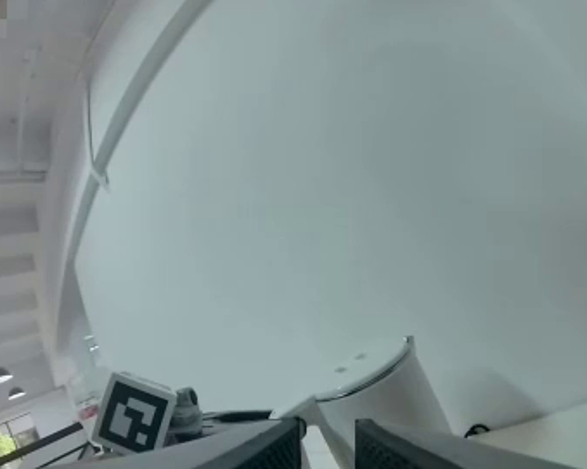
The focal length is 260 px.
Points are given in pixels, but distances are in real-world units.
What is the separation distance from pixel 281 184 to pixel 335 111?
0.581 feet

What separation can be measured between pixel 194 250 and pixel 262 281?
0.858 feet

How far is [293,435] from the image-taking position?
0.083m

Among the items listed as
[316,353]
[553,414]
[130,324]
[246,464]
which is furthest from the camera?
[130,324]

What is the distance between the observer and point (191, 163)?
0.739 metres

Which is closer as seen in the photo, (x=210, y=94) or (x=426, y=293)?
(x=426, y=293)

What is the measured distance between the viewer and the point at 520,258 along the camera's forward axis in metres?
0.302

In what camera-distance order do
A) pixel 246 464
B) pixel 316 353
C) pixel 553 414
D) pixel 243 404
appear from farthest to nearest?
pixel 243 404 → pixel 316 353 → pixel 553 414 → pixel 246 464

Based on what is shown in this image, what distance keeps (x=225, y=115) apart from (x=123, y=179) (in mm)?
644

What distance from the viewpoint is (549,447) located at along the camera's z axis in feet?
0.589

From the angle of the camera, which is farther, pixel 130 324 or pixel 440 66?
pixel 130 324

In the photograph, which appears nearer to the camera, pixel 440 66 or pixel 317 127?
pixel 440 66

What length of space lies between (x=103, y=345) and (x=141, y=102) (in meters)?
1.376

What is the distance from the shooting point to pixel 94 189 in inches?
48.61

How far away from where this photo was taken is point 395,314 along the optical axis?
1.343 feet

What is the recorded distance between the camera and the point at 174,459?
0.189 ft

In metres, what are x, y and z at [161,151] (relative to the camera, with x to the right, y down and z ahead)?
(-0.431, -0.283, 0.842)

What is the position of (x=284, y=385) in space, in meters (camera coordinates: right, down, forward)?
(-0.027, 0.350, 0.547)

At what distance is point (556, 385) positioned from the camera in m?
0.240

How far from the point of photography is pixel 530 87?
29.5cm

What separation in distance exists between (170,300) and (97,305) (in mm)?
924

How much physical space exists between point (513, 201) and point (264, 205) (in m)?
0.466

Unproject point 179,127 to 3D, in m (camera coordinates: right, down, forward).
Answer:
(-0.348, -0.335, 0.784)
